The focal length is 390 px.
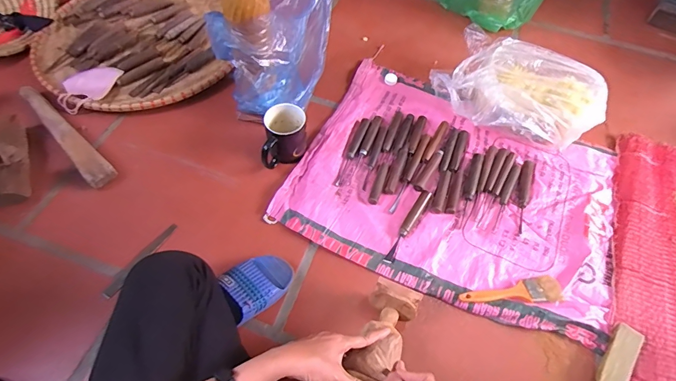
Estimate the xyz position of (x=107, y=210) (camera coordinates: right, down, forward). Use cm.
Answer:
(-42.5, 3.8, 73.0)

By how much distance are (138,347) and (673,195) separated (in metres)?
1.00

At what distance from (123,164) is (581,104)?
0.94 meters

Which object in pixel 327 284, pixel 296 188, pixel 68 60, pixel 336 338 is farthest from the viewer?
pixel 68 60

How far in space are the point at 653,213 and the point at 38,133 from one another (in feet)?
4.05

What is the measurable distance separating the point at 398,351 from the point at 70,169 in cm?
69.8

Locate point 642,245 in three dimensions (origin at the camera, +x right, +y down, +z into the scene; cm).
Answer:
(57.0, 10.3, 72.2)

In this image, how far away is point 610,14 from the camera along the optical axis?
1.12 metres

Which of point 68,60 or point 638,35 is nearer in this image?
point 68,60

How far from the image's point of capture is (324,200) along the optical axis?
2.491 feet

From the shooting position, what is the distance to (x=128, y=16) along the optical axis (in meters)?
1.00

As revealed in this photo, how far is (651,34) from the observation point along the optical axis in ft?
3.55

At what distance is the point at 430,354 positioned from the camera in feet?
2.07

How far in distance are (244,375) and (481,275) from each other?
0.44 metres

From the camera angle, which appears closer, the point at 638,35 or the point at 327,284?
the point at 327,284

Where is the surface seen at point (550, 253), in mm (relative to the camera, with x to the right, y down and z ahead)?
(393, 117, 716)

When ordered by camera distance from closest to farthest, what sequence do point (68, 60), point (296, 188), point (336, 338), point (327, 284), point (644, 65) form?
point (336, 338)
point (327, 284)
point (296, 188)
point (68, 60)
point (644, 65)

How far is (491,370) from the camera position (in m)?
0.62

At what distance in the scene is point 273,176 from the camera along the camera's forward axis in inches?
31.08

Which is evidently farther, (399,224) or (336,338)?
(399,224)

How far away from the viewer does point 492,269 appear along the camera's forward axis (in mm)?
702

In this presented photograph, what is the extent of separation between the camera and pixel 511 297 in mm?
661

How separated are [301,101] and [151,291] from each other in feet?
1.54
